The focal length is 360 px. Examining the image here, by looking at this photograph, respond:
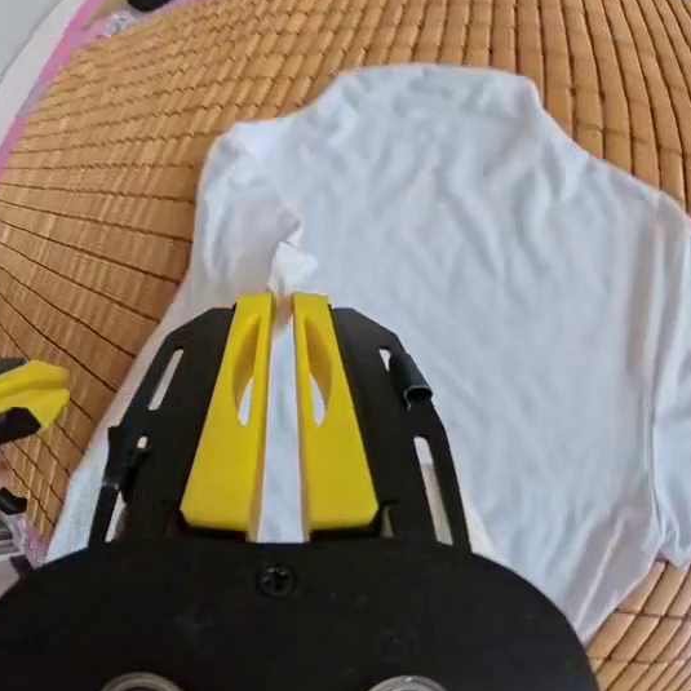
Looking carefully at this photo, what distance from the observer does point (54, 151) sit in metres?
0.40

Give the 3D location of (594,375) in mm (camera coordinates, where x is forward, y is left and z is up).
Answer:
(178, -137, -20)

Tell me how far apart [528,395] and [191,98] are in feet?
1.35

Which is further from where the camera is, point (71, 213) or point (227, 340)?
point (71, 213)

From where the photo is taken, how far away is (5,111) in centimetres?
48.6

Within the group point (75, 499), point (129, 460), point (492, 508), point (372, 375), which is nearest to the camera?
point (129, 460)

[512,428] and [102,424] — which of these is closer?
[512,428]

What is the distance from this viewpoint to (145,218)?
293mm

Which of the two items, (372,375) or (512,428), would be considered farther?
(512,428)

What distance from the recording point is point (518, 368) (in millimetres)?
191

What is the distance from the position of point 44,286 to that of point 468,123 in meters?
0.48

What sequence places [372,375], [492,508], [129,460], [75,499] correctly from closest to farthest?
[129,460] → [372,375] → [492,508] → [75,499]

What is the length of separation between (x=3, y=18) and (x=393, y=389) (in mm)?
1163

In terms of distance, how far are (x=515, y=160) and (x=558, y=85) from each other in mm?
85

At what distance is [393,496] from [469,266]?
17.0 centimetres

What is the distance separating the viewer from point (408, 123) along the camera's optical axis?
0.748 ft

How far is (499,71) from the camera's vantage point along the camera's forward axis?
21.6 centimetres

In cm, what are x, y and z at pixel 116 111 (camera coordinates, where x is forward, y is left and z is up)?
(36.1, 30.6, 31.9)

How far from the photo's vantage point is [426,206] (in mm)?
218

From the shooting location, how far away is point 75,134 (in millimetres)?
389

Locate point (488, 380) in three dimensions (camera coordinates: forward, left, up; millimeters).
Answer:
(195, -79, -20)

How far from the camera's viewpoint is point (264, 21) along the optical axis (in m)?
0.30

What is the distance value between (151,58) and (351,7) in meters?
0.31
